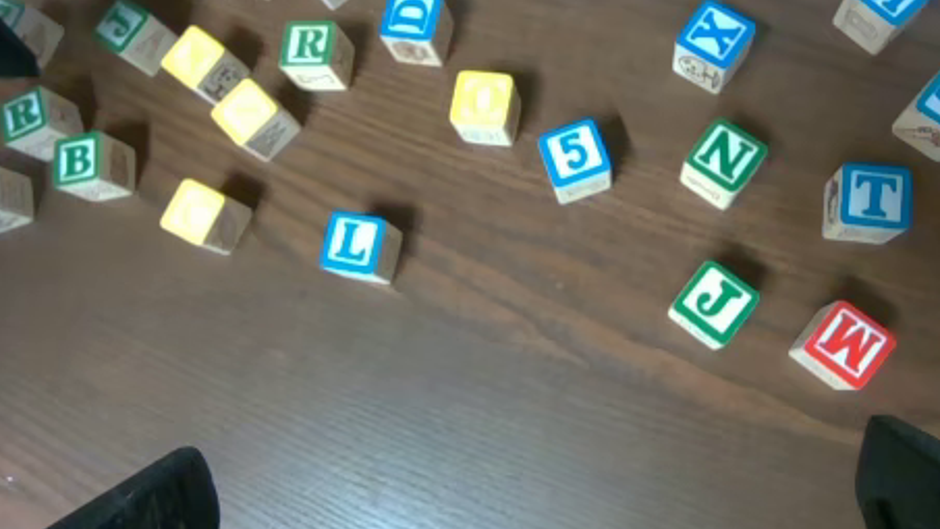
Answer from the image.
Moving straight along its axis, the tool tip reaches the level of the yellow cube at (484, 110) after 28 centimeters.
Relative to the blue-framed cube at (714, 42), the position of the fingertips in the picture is lower.
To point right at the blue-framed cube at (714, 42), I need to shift 10 centimeters right and 2 centimeters up.
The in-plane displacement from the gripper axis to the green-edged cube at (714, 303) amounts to 9 centimeters right and 8 centimeters down.
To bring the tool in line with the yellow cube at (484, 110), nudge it left.
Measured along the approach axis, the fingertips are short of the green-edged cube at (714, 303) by 20 centimeters.
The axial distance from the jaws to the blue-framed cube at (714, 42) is 28 centimeters.
